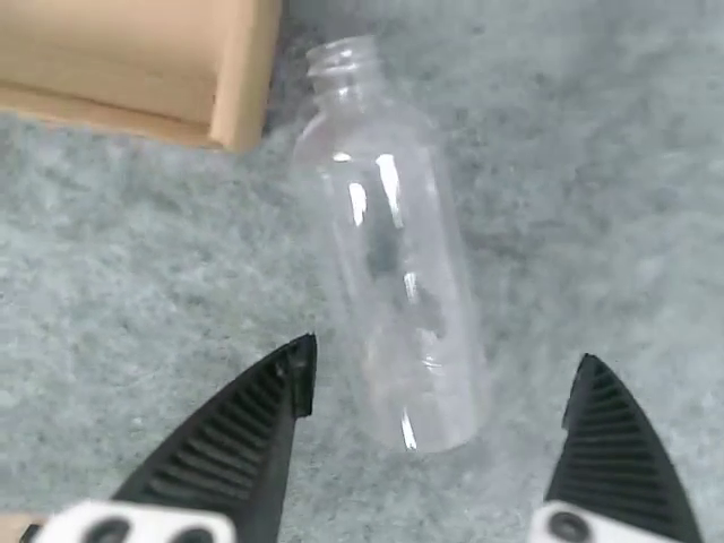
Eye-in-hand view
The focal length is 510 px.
Input: What's the length of the vector from the spot at (591, 66) to the spot at (570, 187), in inches?
Output: 1.5
Input: From the camera's viewpoint, is the spot at (289, 511) closer in than the spot at (565, 191)? True or false?
Output: false
Input: How far from the camera would you say the spot at (537, 98) is, in inches?
Output: 6.3
Input: Estimate how far from the lens the spot at (570, 187) is. [inches]
Output: 6.6
Input: Is the spot at (276, 154) less than 10in away from where the picture was taken? True or false?
Output: true
Input: How far from the camera would you say the spot at (591, 66) is, in inches?
Output: 6.2
Input: Give me the range from the camera to the spot at (666, 207). [inches]
Output: 6.8
Input: What distance separates the spot at (565, 191) from the spot at (537, 98), in inches?
Output: 1.2
